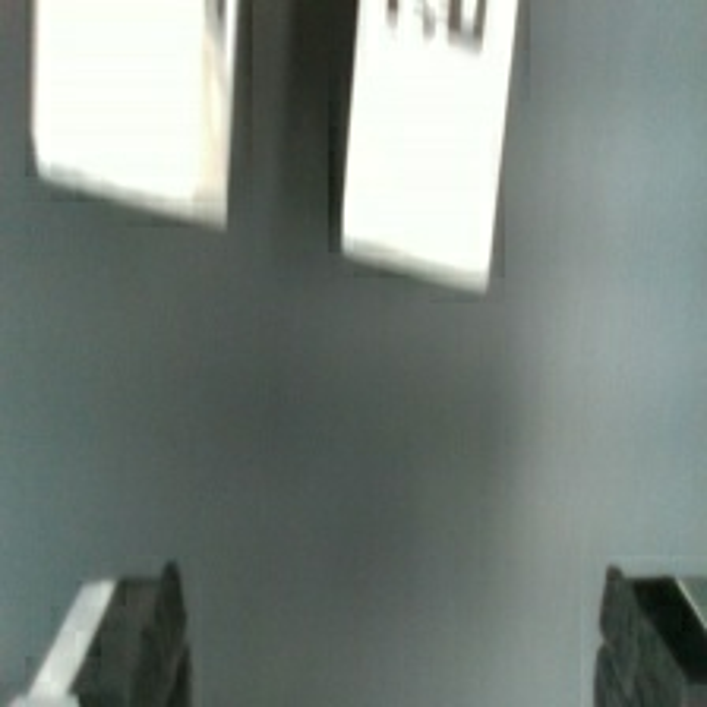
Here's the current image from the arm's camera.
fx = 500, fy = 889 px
sensor-to-pixel [55, 71] distance (centimeters) ... 9
camera proximity pixel [203, 405] vs pixel [99, 130] ... pixel [99, 130]
depth at pixel [664, 165] (centimeters) ... 14
pixel [572, 446] distance from lens (centimeters) ... 14
pixel [55, 71] distance from pixel [664, 165] (centimeters) ... 15
